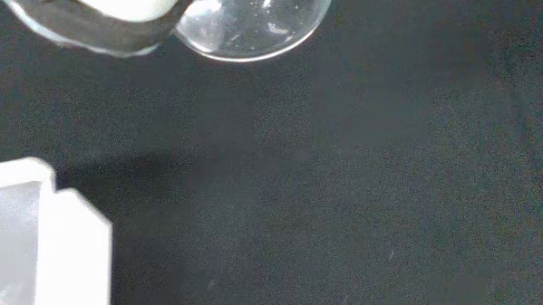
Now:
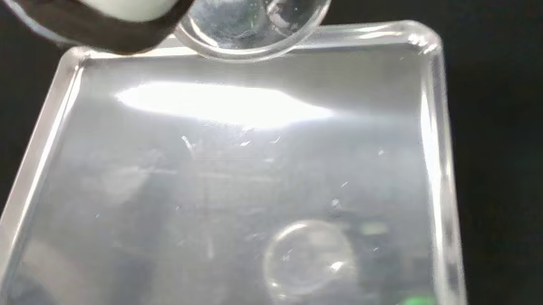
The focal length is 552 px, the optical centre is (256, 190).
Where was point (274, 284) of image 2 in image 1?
out of view
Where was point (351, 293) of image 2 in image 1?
out of view
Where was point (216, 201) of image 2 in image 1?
out of view
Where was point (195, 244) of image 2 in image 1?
out of view
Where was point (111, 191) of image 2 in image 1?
out of view
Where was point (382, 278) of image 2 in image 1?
out of view
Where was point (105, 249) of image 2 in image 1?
out of view
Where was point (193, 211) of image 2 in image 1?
out of view
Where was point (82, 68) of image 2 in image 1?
out of view
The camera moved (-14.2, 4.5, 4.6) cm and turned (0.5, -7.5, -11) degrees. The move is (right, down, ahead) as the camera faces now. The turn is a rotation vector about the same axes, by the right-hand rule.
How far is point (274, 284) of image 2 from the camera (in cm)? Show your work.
In image 1: out of view, so can't triangulate
Estimated depth ≈ 20.9 cm
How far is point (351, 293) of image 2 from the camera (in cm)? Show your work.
In image 1: out of view, so can't triangulate
Estimated depth ≈ 20.2 cm
